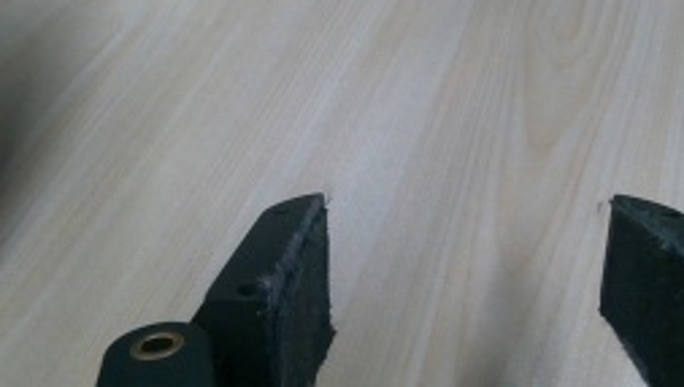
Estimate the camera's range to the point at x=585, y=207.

Approximately 6.4 inches.

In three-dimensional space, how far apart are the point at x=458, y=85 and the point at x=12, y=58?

The distance is about 6.4 inches.

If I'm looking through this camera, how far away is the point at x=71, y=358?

Somewhere near 6.3 inches.

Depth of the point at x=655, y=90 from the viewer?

Roughly 7.2 inches from the viewpoint.

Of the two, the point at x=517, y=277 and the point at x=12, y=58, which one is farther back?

That would be the point at x=12, y=58.

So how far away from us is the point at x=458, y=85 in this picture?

The point at x=458, y=85 sits about 7.7 inches away.

